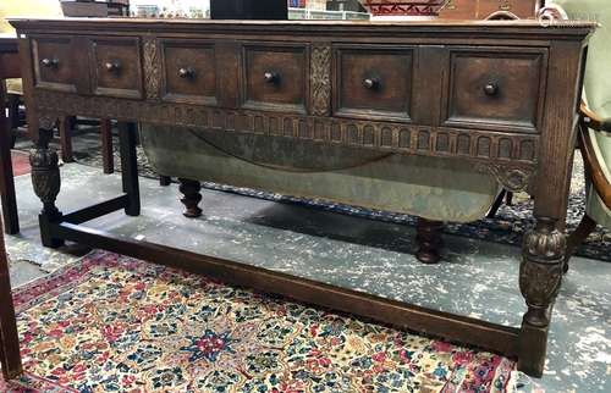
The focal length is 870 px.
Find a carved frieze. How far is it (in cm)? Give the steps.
Location: (320, 129)
Endpoints: (34, 97), (533, 155)
Size in the image = √((533 - 34)² + (155 - 97)²) = 502 px
Physical size ≈ 147.9 cm
Distance = focal length · physical size / size in the image = 870 · 147.9 / 502 = 256.3 cm
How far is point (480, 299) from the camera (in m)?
2.896
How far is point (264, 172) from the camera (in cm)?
338.4
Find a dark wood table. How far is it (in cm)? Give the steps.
Location: (329, 106)
Endpoints: (26, 82), (568, 160)
Size in the image = √((568 - 26)² + (160 - 82)²) = 548 px
Physical size ≈ 159.0 cm
Distance = focal length · physical size / size in the image = 870 · 159.0 / 548 = 252.4 cm
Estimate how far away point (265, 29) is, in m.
2.560
